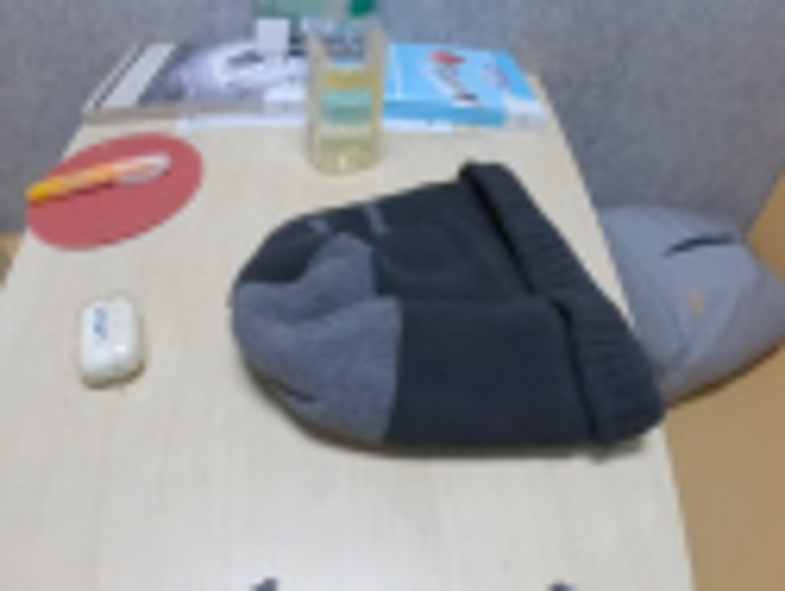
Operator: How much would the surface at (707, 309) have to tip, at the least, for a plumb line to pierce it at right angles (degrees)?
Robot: 33
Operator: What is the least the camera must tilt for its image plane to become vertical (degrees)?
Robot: 45
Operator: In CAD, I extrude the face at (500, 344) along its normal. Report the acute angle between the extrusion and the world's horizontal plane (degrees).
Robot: 74
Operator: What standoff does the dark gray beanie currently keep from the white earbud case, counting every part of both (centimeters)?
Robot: 6.6
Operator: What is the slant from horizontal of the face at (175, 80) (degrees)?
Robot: 2
